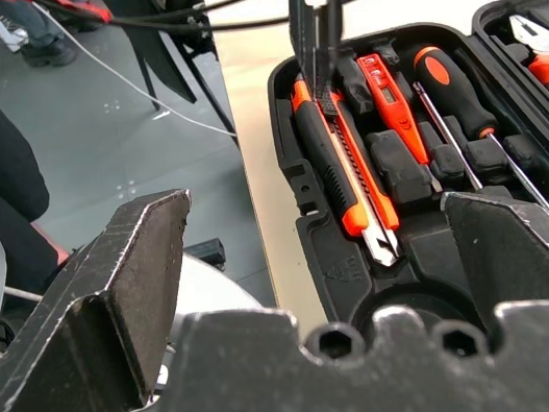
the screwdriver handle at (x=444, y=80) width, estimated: 2.5 centimetres.
